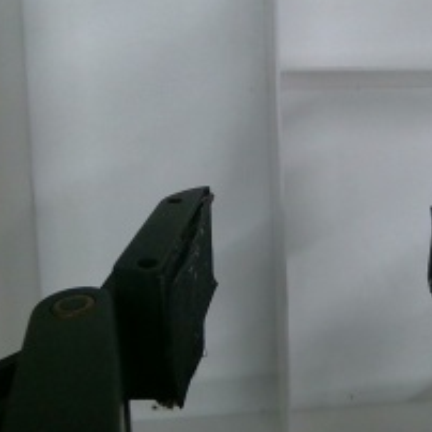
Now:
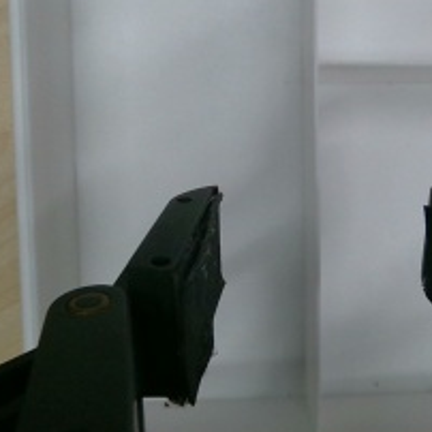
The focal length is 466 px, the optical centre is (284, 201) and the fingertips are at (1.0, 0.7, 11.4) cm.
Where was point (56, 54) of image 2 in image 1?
[6, 62]
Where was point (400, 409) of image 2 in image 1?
[378, 421]
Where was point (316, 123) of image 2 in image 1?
[279, 131]
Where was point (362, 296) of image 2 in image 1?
[336, 306]
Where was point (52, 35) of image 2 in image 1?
[1, 42]
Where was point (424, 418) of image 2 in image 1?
[402, 430]
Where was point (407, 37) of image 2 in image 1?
[374, 40]
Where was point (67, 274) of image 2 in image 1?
[26, 294]
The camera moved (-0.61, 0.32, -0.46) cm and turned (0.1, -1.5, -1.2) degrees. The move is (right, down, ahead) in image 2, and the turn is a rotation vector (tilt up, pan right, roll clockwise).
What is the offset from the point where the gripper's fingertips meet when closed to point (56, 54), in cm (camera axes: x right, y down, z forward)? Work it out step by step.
Same point in image 1: (6, 62)
Lens distortion: small
Without the rotation = (6, 62) rotated by (-0.1, 1.5, 1.2) degrees = (25, 59)
Disparity in x = 25 - 56 = -31 px
Pixels from centre = 25 - 284 = -259 px
Depth = (focal length * move right - pixels from centre * move ahead) / disparity = (466 * (-0.61) - (-259) * (-0.46)) / (-31) = (-284.26 - 119.14) / (-31) = -403.4 / (-31) = 13.0 cm
Right of the camera = (x - centre x) * depth / focal length = (56 - 284) * 13.0 / 466 = -6.4 cm
Down from the camera = (y - centre y) * depth / focal length = (54 - 201) * 13.0 / 466 = -4.1 cm
Offset = (right, down, depth) - fingertips = (-6.4, -4.1, 13.0) - (1.0, 0.7, 11.4) = (-7.4, -4.8, 1.6) cm
If I closed now, would that point be between the fingertips? no
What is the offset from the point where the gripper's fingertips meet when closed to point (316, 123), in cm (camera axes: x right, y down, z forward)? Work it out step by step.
Same point in image 1: (279, 131)
Lens distortion: small
Without the rotation = (279, 131) rotated by (-0.1, 1.5, 1.2) degrees = (293, 132)
Disparity in x = 293 - 316 = -23 px
Pixels from centre = 293 - 284 = 9 px
Depth = (focal length * move right - pixels from centre * move ahead) / disparity = (466 * (-0.61) - 9 * (-0.46)) / (-23) = (-284.26 - (-4.14)) / (-23) = -280.12 / (-23) = 12.2 cm
Right of the camera = (x - centre x) * depth / focal length = (316 - 284) * 12.2 / 466 = 0.8 cm
Down from the camera = (y - centre y) * depth / focal length = (123 - 201) * 12.2 / 466 = -2.0 cm
Offset = (right, down, depth) - fingertips = (0.8, -2.0, 12.2) - (1.0, 0.7, 11.4) = (-0.2, -2.7, 0.8) cm
If I closed now, would that point be between the fingertips? no
